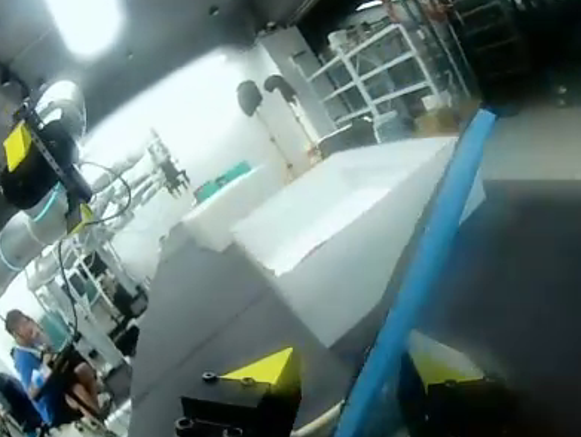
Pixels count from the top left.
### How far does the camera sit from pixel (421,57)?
267.0 cm

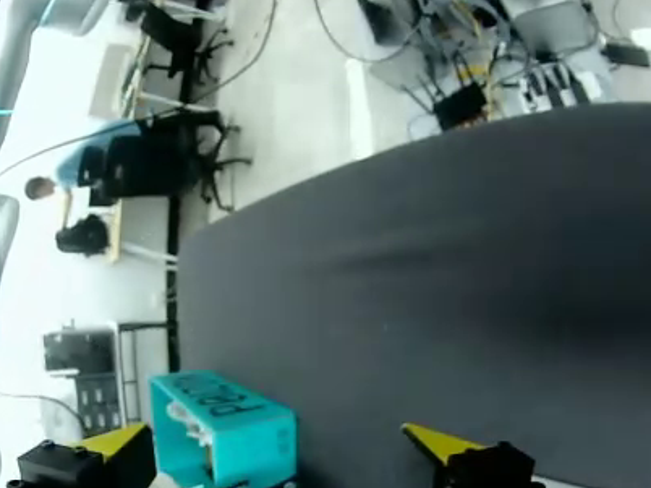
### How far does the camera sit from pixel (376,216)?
45.0 cm

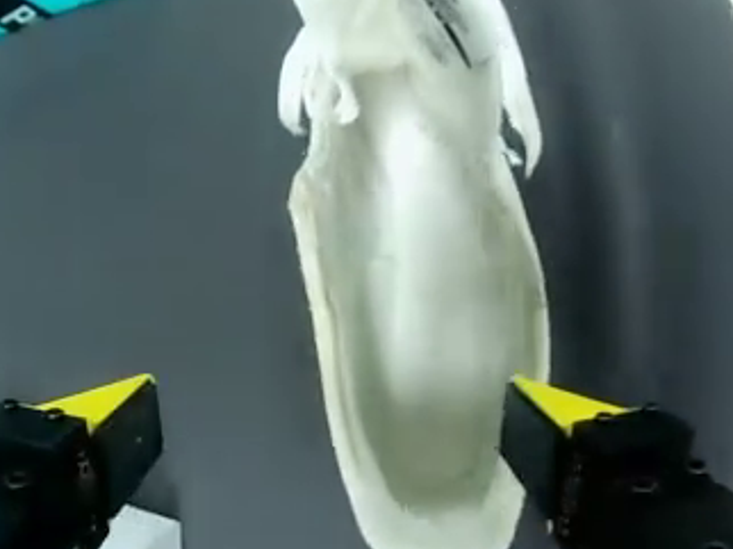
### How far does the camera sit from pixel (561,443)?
8.0 cm

